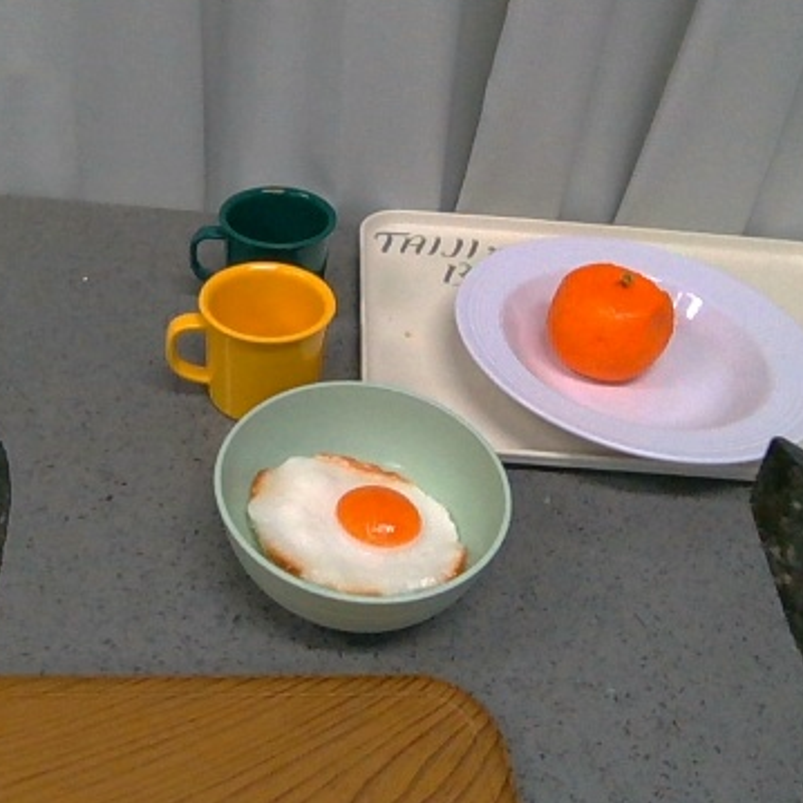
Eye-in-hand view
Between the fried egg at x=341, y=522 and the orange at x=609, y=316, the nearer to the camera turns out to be the fried egg.
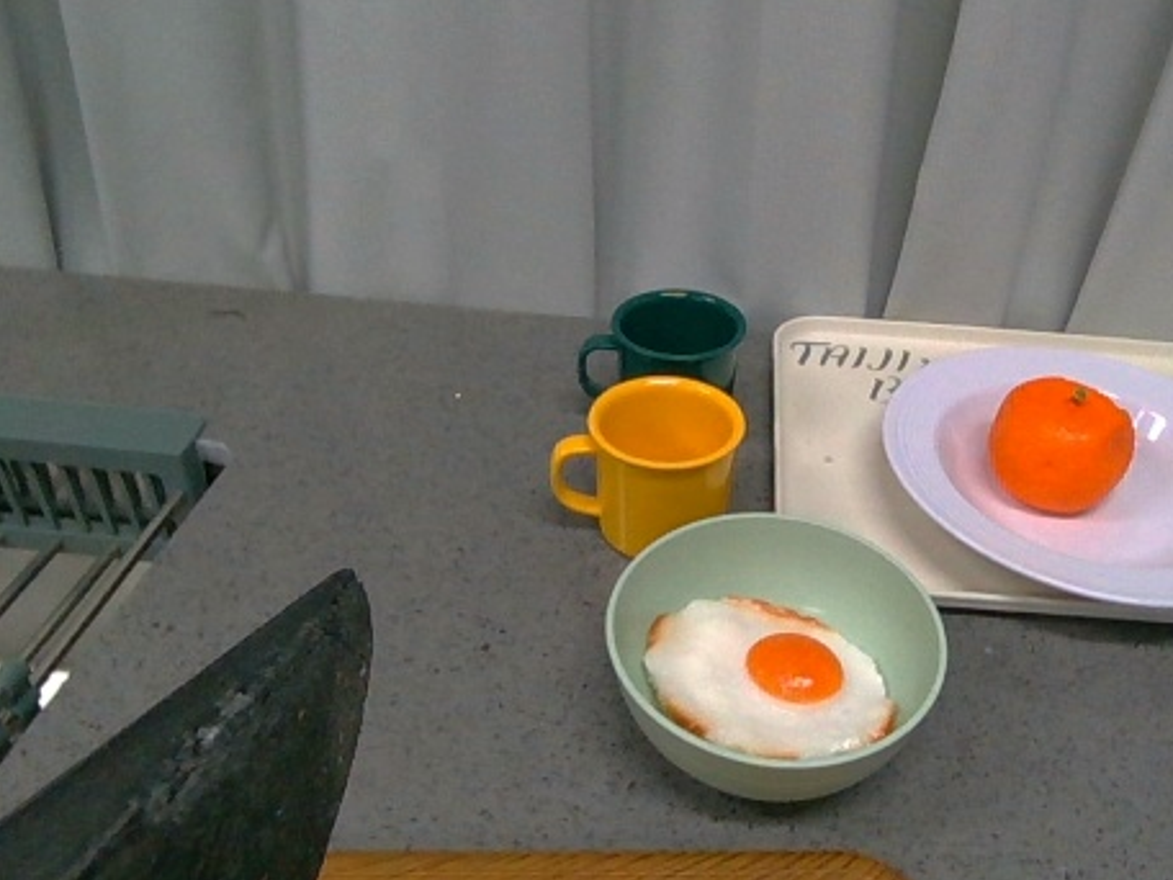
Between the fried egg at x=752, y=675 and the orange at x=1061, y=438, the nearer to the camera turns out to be the fried egg.
